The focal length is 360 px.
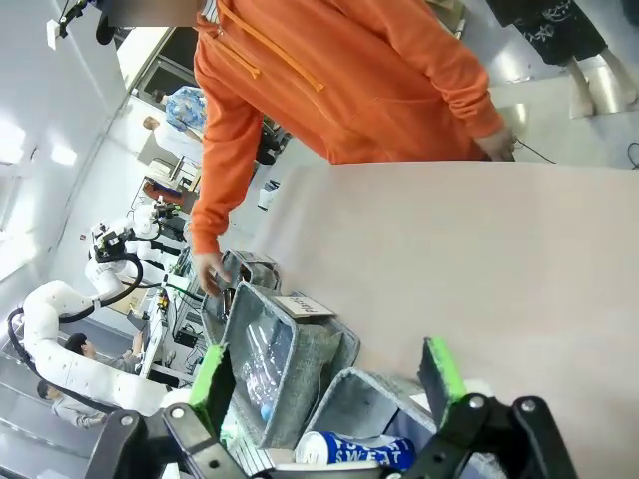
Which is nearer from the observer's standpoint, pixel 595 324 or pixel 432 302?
pixel 595 324

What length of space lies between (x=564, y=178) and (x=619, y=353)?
209mm

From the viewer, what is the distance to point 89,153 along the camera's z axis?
4.868 metres

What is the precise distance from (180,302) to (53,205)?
11.369 feet

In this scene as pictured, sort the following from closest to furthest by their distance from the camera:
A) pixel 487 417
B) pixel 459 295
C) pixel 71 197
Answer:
pixel 487 417 → pixel 459 295 → pixel 71 197

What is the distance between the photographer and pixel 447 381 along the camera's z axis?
107 mm

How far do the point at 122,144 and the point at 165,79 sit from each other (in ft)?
4.980

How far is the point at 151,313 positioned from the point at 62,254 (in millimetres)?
3864

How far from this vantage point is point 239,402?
2.025 feet

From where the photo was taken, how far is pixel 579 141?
3.889ft

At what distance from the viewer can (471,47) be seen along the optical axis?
2.076 m

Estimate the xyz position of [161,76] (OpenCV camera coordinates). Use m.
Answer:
(-3.028, -3.253, 5.883)

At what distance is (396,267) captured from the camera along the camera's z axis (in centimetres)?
53.4

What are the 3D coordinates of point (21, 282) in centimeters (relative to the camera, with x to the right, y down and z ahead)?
(-400.7, 49.1, 361.7)

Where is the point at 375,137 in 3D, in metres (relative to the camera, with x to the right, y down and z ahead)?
(0.120, -0.233, 0.738)

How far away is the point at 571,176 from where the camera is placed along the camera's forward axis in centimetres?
33.3

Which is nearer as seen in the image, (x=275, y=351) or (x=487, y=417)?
(x=487, y=417)

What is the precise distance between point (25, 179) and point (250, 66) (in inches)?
142.50

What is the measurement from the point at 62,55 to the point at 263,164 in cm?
311.1

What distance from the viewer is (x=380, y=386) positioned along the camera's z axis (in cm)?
34.2

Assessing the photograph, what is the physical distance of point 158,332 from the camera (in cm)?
241.2

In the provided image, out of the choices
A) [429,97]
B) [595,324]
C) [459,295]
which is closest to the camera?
[595,324]

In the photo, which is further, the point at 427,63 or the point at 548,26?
the point at 548,26
